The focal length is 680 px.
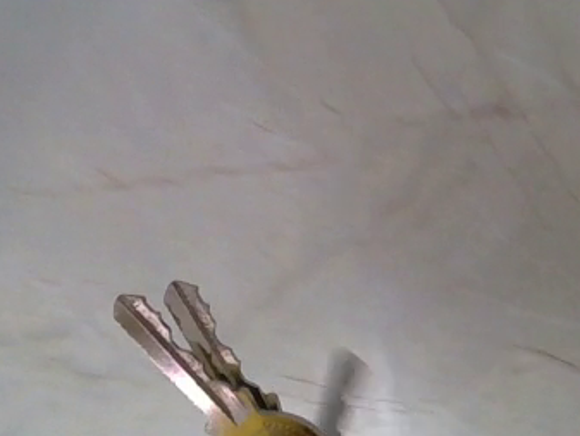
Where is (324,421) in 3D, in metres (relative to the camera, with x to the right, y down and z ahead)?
(0.008, 0.046, 0.151)

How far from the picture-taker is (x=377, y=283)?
140mm

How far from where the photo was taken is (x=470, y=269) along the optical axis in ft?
0.427

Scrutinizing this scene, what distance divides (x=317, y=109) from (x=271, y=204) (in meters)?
0.023

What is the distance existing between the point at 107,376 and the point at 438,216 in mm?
103

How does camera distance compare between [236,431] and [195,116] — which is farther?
[195,116]

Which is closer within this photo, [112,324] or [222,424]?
[222,424]

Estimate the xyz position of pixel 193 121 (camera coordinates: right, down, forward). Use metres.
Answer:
(-0.022, -0.022, 0.158)

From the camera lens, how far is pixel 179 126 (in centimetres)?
16.0

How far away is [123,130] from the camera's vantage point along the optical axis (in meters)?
0.169

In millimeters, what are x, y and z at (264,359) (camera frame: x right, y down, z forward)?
(-6, 33, 157)

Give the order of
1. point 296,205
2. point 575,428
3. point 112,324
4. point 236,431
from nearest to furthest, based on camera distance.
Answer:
point 236,431 → point 575,428 → point 296,205 → point 112,324

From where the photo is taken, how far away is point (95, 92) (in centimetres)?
17.2

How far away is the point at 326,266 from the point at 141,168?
0.054 meters

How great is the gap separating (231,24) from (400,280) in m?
0.066

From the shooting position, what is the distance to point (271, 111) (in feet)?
0.486

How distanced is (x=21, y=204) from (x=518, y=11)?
0.140 meters

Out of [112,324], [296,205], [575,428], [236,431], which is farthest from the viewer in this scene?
[112,324]

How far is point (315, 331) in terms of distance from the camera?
5.86 inches

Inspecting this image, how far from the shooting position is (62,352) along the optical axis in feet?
0.624

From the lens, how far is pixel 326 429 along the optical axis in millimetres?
151

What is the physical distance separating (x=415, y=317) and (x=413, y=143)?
3.5cm

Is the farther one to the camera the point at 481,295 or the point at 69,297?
the point at 69,297
